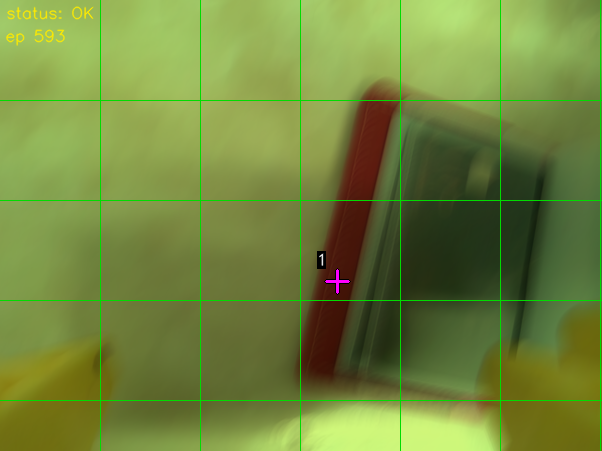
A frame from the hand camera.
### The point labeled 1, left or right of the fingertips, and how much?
Right 13 mm

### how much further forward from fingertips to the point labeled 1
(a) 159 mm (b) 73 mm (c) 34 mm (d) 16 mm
c

